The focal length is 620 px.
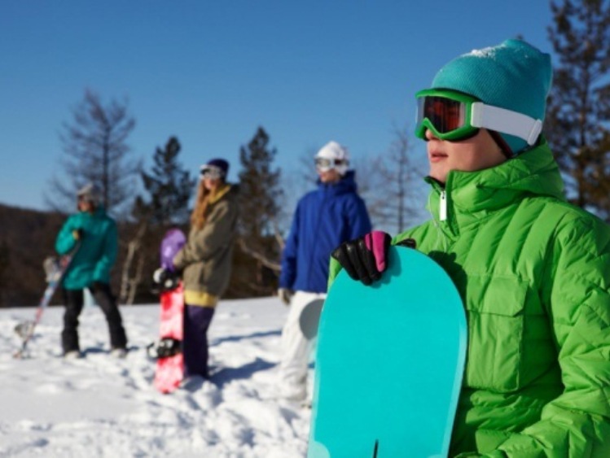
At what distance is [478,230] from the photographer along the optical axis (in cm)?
149

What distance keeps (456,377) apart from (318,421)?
0.41 metres

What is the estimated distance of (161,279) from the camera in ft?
18.4

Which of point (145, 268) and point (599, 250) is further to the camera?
point (145, 268)

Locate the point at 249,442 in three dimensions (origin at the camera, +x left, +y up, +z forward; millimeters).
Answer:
(375, -1452, 4172)

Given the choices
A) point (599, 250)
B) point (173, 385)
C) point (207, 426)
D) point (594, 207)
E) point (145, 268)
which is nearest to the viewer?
point (599, 250)

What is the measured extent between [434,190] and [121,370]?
202 inches

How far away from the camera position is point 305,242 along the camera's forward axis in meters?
5.11

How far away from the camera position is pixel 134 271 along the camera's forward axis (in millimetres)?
30453

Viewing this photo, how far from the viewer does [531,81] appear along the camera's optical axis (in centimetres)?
156

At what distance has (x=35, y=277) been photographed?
106 feet

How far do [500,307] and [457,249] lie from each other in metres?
0.22

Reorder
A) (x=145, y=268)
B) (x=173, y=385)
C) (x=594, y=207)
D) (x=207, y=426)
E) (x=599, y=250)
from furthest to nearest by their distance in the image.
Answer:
(x=145, y=268)
(x=594, y=207)
(x=173, y=385)
(x=207, y=426)
(x=599, y=250)

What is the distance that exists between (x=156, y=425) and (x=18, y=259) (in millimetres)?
33703

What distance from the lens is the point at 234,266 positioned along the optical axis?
36.9 meters

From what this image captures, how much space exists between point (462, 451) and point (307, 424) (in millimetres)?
3251

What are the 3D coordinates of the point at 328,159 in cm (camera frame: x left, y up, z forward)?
(-19, 57, 502)

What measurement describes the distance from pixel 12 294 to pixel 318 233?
3209 centimetres

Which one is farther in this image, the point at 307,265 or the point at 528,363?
the point at 307,265

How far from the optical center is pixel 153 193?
34625 millimetres

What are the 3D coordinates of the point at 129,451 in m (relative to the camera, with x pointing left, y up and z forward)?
(1.12, -1.43, 3.93)

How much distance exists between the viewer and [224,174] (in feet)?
18.3

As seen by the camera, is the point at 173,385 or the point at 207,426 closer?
the point at 207,426
